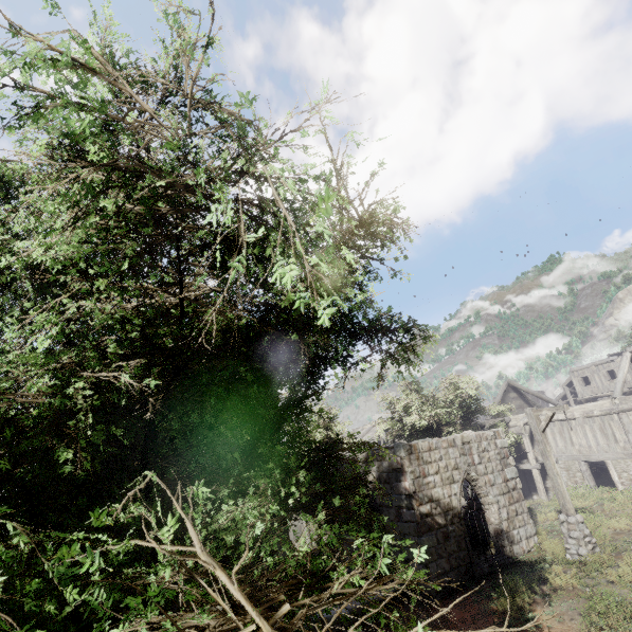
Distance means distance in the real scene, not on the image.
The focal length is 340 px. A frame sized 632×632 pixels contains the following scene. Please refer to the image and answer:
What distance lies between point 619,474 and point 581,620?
16131 mm

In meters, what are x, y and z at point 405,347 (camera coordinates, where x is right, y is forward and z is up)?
(1.65, 6.28, -0.58)

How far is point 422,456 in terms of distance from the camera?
12942 millimetres

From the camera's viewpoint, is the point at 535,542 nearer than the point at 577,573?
No

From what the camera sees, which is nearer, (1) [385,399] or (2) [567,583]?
(2) [567,583]

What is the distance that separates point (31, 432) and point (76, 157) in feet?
10.2

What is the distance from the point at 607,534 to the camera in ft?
42.0

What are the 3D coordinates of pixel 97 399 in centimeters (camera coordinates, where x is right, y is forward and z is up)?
(-238, 366, -90)

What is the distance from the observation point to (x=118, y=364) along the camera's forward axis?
3732 millimetres

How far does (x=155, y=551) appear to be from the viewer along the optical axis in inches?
172

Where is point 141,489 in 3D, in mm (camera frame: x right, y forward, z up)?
(-2226, 4303, -2202)

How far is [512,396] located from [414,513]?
24169mm

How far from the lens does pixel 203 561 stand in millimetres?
1578

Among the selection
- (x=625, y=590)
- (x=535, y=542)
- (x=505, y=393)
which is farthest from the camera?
(x=505, y=393)

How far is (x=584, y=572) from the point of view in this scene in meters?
10.2

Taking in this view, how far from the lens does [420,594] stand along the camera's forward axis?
11475 mm

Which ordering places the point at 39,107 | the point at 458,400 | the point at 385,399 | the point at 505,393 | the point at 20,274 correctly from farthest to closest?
the point at 505,393
the point at 385,399
the point at 458,400
the point at 20,274
the point at 39,107

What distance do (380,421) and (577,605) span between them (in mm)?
16305

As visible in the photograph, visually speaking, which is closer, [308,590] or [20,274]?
[308,590]

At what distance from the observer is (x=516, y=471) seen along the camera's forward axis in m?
14.8

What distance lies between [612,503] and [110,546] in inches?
802

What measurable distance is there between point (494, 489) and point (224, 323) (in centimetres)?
1460

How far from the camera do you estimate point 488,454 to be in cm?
1455
